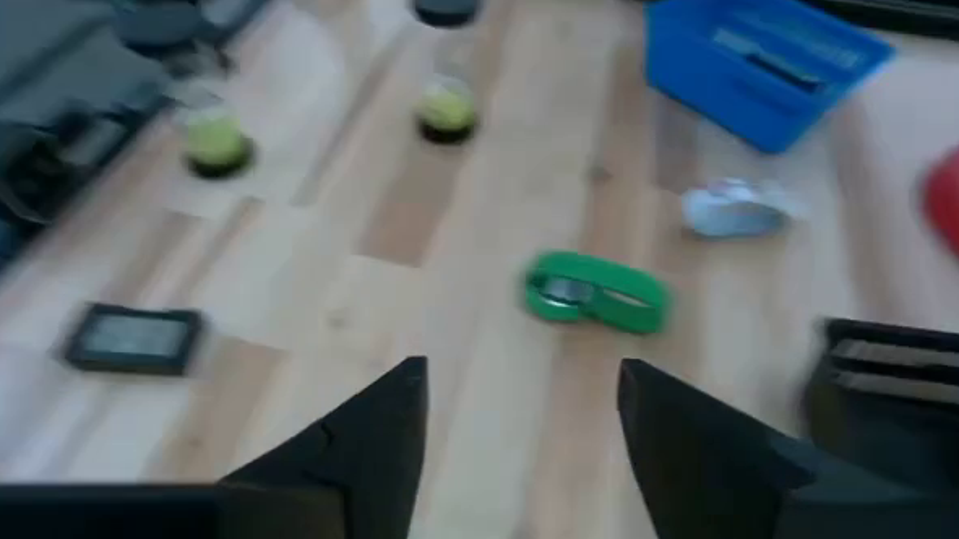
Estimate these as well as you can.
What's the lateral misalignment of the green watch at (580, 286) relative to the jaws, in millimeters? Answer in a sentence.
Taken left-right from the claw, the green watch at (580, 286) is located 48 mm right.
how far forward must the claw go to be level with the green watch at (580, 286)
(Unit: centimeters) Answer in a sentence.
Measured along the approach axis, the fingertips are short of the green watch at (580, 286) by 18.1 cm.
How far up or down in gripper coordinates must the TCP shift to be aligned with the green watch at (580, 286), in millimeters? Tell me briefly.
Move 46 mm down.
